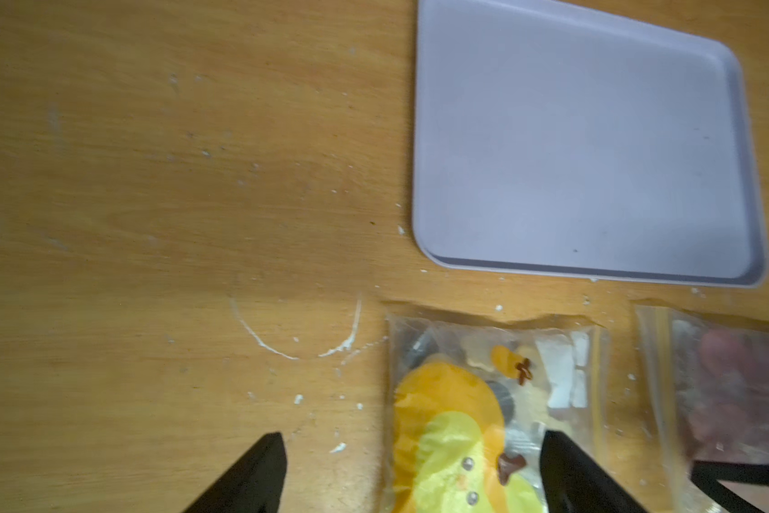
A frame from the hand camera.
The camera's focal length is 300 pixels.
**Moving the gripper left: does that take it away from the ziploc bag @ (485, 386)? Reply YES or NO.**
YES

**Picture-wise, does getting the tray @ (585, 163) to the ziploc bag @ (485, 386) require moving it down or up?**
down

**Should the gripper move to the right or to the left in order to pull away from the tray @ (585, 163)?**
left

